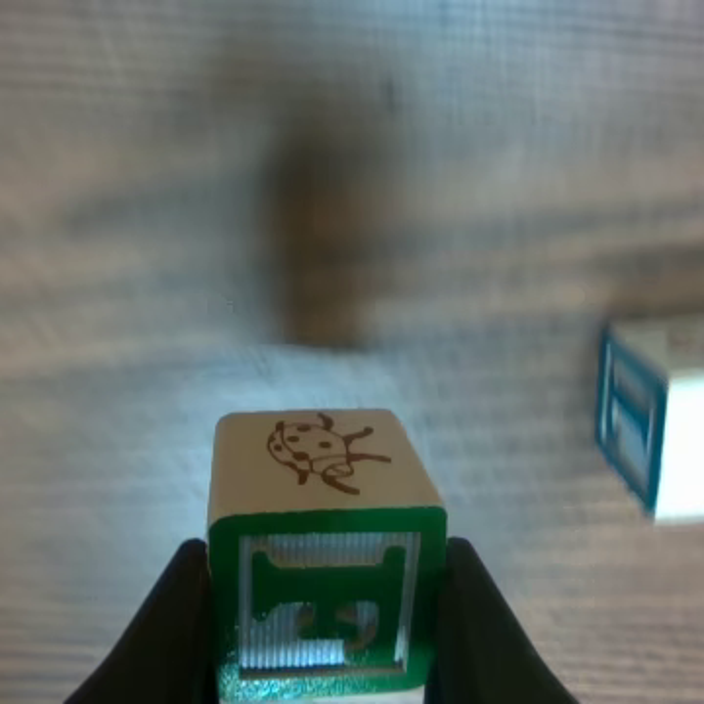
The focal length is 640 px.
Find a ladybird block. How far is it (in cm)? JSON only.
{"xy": [327, 519], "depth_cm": 7.6}
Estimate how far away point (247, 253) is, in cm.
13.4
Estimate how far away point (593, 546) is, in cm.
15.8
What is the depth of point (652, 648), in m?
0.170
